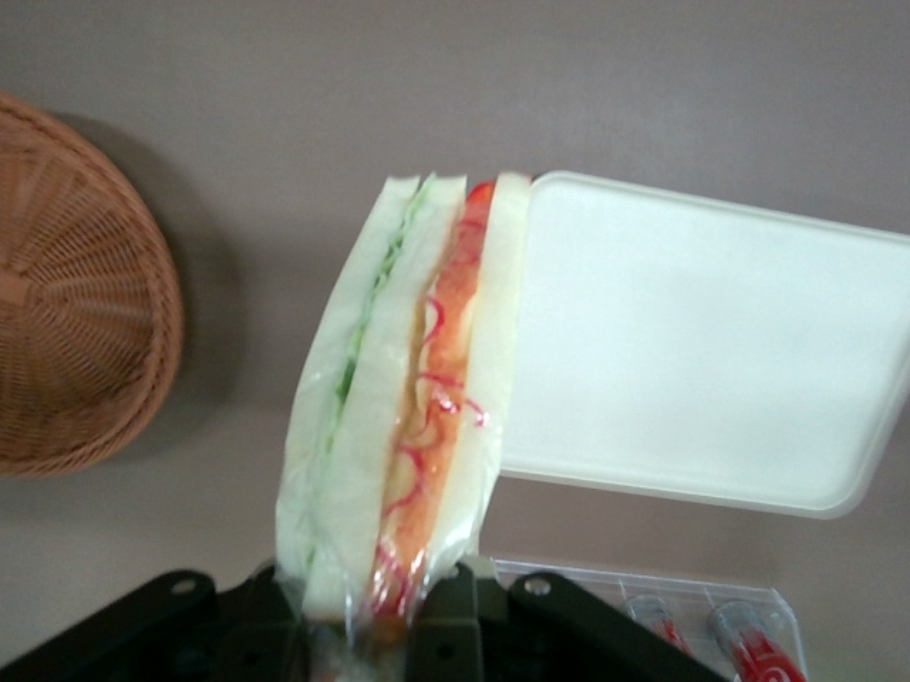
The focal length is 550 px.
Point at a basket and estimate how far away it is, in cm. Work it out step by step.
Location: (71, 299)
Edges: (93, 145), (93, 462)
Size in pixels = 462 - 145 = 317 px
Actual size ~ 24.3 cm
Distance = focal length * actual size / size in pixels = 550 * 24.3 / 317 = 42.2 cm
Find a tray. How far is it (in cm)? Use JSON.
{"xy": [711, 341], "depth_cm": 48.1}
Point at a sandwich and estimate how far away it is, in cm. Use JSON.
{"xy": [404, 398], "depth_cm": 12.3}
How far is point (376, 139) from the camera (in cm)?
42.9
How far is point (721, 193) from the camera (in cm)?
44.6
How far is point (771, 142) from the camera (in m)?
0.44
